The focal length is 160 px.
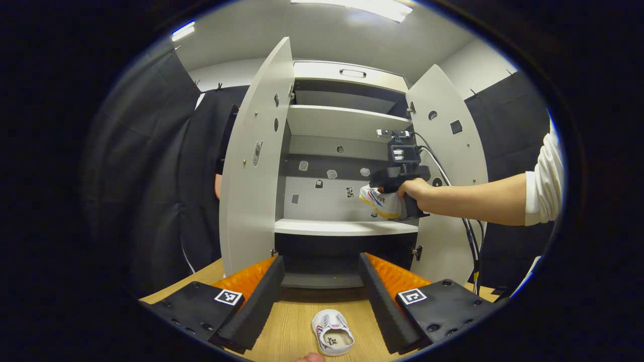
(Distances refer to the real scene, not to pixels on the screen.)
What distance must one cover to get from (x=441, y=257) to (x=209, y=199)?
3.839 ft

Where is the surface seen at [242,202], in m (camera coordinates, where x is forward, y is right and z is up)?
(0.227, -0.122, -0.032)

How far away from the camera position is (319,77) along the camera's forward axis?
0.521m

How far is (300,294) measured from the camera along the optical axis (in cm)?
46.7

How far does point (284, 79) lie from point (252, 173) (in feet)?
1.147

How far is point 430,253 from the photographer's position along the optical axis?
0.356 metres

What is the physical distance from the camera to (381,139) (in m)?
0.741

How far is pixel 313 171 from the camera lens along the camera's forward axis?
2.472ft

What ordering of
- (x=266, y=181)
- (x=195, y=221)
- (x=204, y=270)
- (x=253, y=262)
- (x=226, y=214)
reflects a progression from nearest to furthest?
(x=226, y=214) → (x=253, y=262) → (x=266, y=181) → (x=204, y=270) → (x=195, y=221)

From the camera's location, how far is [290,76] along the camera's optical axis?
44.4 cm

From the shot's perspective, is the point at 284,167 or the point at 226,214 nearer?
the point at 226,214

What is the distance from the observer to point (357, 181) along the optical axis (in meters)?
0.758

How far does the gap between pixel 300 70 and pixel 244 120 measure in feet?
1.814

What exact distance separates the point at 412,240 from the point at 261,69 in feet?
2.291

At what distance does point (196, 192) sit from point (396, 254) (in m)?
1.150

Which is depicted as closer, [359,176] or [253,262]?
[253,262]

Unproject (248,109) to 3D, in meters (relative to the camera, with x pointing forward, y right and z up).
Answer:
(0.208, -0.113, 0.131)

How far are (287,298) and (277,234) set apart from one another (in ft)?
0.942

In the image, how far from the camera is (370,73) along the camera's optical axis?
526mm

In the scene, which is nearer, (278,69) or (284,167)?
(278,69)

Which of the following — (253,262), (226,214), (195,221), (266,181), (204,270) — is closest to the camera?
(226,214)

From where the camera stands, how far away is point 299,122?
0.652 metres

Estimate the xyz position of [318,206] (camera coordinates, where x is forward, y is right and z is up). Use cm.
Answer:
(74.3, -1.4, -11.7)
